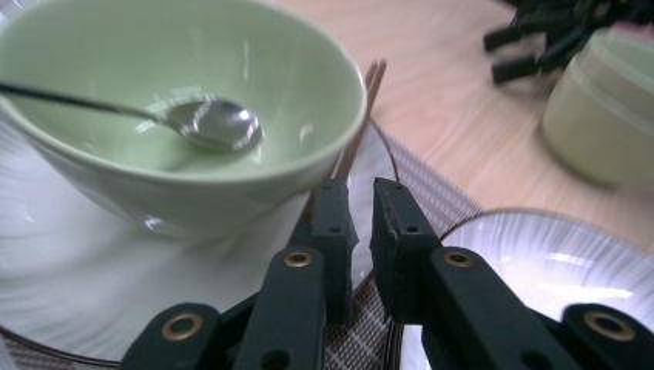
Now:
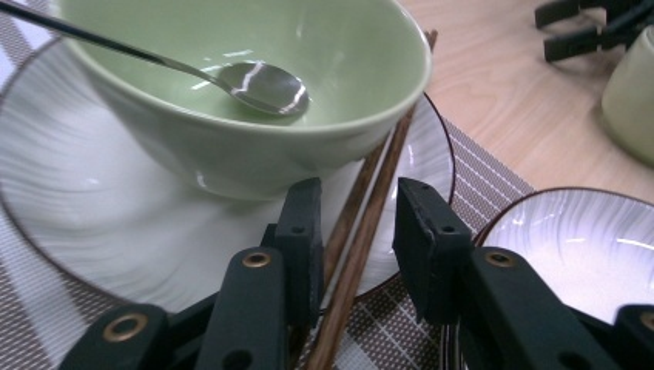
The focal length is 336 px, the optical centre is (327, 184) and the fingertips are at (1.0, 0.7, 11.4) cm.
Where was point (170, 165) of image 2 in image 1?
[116, 212]
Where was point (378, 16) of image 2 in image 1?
[321, 54]
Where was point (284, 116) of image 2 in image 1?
[238, 151]
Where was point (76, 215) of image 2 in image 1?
[9, 263]
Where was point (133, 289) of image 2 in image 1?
[71, 338]
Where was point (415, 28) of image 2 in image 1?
[353, 65]
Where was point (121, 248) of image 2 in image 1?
[61, 296]
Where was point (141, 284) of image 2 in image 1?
[80, 332]
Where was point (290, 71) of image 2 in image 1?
[241, 104]
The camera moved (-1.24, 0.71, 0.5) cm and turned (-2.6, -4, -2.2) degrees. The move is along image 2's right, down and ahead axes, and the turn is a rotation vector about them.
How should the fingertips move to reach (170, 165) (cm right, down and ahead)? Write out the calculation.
Same point in image 1: (116, 212)
Lens distortion: small
Corrected for the turn = (116, 212) rotated by (2.6, 4, 2.2) degrees = (147, 189)
Disparity in y = 189 - 165 = 24 px
Pixels from centre = 189 - 184 = 5 px
Depth = (focal length * move down - pixels from centre * move ahead) / disparity = (336 * 0.71 - 5 * 0.5) / 24 = (238.56 - 2.5) / 24 = 236.06 / 24 = 9.8 cm
Right of the camera = (x - centre x) * depth / focal length = (170 - 327) * 9.8 / 336 = -4.6 cm
Down from the camera = (y - centre y) * depth / focal length = (165 - 184) * 9.8 / 336 = -0.6 cm
From the fingertips = (right, down, depth) - fingertips = (-4.6, -0.6, 9.8) - (1.0, 0.7, 11.4) = (-5.6, -1.3, -1.6) cm
Between the fingers? no
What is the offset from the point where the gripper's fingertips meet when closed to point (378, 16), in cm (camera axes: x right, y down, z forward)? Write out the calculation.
Same point in image 1: (321, 54)
Lens distortion: small
Corrected for the turn = (321, 54) rotated by (2.6, 4, 2.2) degrees = (350, 36)
Disparity in x = 350 - 378 = -28 px
Pixels from centre = 350 - 327 = 23 px
Depth = (focal length * move right - pixels from centre * move ahead) / disparity = (336 * (-1.24) - 23 * 0.5) / (-28) = (-416.64 - 11.5) / (-28) = -428.14 / (-28) = 15.3 cm
Right of the camera ≈ 2.3 cm
Down from the camera ≈ -7.8 cm
From the fingertips = (right, down, depth) - fingertips = (2.3, -7.8, 15.3) - (1.0, 0.7, 11.4) = (1.3, -8.5, 3.9) cm
Between the fingers? no
